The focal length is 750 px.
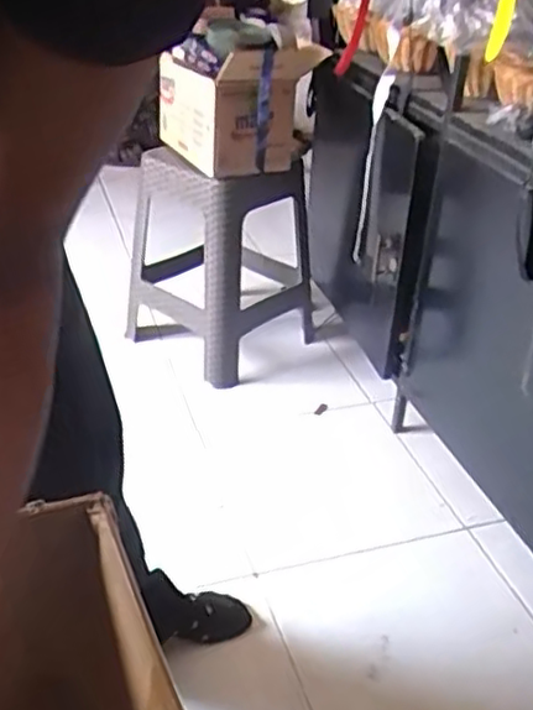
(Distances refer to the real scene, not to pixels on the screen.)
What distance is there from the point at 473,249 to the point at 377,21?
0.532 m

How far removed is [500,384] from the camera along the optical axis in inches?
57.52

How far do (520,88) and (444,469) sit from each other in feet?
2.310

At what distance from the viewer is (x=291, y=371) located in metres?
1.754

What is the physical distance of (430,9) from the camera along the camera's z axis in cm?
111.1

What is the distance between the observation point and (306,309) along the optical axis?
1855 millimetres

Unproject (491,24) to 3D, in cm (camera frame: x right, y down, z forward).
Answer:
(30.9, -45.5, 102.6)

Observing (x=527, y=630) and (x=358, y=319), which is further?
(x=358, y=319)

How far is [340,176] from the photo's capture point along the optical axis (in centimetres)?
166.2

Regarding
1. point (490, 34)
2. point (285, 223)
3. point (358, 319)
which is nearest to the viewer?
point (490, 34)

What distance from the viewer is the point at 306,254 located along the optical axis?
176.3cm

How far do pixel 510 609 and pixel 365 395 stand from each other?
59.8 centimetres

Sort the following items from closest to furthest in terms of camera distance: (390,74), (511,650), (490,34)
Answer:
(490,34), (511,650), (390,74)

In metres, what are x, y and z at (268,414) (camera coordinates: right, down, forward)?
(0.006, 0.130, 1.636)

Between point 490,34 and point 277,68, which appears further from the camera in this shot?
point 277,68

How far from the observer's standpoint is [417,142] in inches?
49.55

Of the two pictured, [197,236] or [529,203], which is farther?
[197,236]

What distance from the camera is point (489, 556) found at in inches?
50.52

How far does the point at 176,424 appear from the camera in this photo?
1564mm

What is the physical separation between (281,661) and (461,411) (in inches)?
23.83

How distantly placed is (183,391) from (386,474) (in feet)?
1.565

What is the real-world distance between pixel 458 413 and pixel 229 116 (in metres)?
0.716

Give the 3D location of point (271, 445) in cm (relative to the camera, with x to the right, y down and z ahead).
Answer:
(1.1, 19.0, 157.9)
